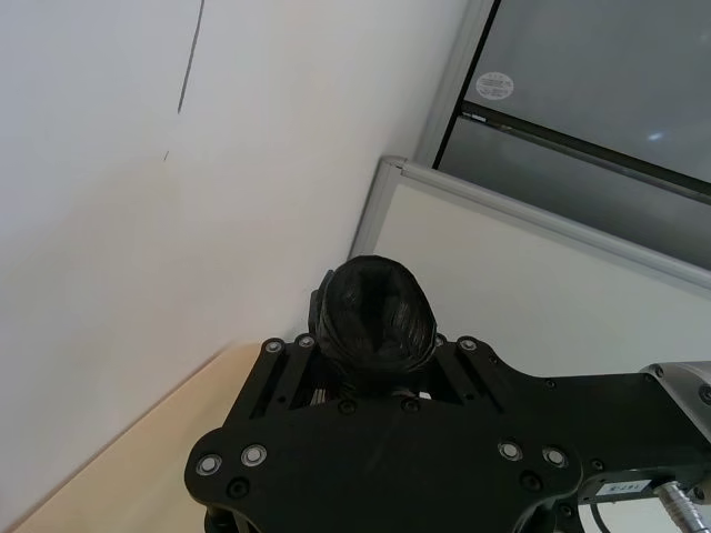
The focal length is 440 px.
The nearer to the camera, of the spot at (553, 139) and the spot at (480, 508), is the spot at (480, 508).
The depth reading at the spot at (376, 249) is 78cm.
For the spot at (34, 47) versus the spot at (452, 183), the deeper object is the spot at (452, 183).
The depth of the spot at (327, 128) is 43cm.
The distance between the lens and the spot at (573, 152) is 102cm.
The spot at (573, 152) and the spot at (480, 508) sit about 109cm from each other.
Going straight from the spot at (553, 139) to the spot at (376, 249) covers 56cm.
